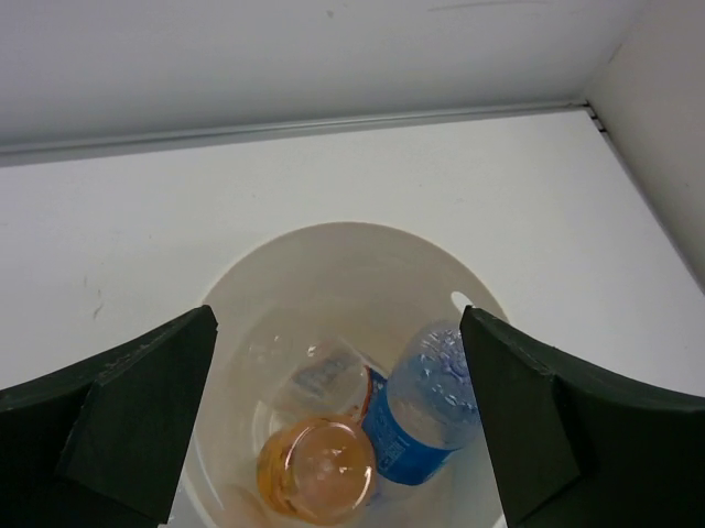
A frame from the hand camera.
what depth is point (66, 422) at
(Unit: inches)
About 2.9 inches
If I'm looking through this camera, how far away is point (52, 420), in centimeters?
About 7.1 centimeters
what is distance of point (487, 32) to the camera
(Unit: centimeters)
About 60.1 centimeters
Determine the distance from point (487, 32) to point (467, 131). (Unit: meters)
About 0.137 meters
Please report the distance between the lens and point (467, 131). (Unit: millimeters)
About 667 millimeters
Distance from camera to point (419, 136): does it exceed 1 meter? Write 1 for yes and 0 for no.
0
